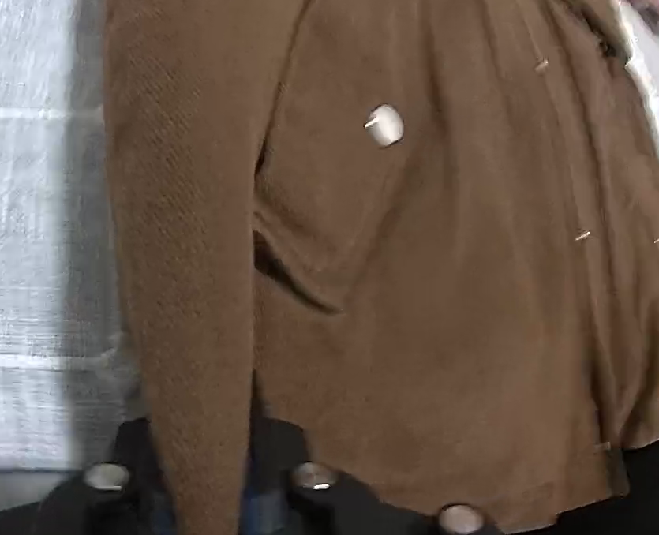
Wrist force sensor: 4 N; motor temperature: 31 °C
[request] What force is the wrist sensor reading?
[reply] 4 N
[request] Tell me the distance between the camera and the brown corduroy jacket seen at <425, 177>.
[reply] Approx. 176 millimetres
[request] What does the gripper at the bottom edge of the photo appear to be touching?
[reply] A brown sleeve
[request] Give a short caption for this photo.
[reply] Brown jacket beside a robot gripper
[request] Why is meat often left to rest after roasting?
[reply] Resting helps the meat keep its juices when it is cut.
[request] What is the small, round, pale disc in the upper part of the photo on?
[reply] The front of the brown garment
